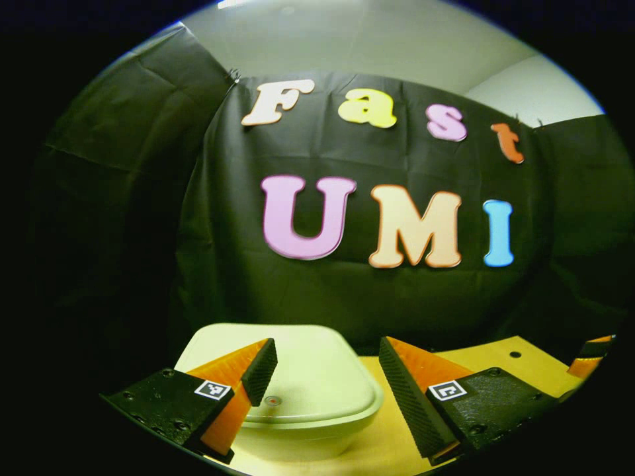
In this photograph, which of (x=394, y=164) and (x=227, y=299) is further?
(x=227, y=299)

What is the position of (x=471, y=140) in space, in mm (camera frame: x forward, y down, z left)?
(598, -465, -627)

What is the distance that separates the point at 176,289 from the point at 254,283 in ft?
1.22

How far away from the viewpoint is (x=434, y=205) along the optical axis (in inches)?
24.35

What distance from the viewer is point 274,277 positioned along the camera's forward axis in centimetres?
68.7

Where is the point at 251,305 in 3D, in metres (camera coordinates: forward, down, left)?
(0.714, 0.284, 0.248)

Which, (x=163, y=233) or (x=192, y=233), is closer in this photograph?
(x=163, y=233)

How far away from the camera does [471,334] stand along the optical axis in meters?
0.60

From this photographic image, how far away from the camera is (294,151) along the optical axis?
67.3cm

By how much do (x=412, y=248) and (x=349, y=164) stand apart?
38.1cm

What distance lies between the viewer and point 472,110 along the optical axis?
1.933ft

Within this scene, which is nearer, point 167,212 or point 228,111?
point 167,212

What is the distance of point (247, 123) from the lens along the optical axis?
2.285 feet

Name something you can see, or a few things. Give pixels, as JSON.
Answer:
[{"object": "pale green plastic desktop bin", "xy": [305, 423]}]

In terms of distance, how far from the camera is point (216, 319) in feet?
2.45

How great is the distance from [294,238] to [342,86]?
757 millimetres

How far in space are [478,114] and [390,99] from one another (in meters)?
0.45

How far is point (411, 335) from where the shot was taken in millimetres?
649
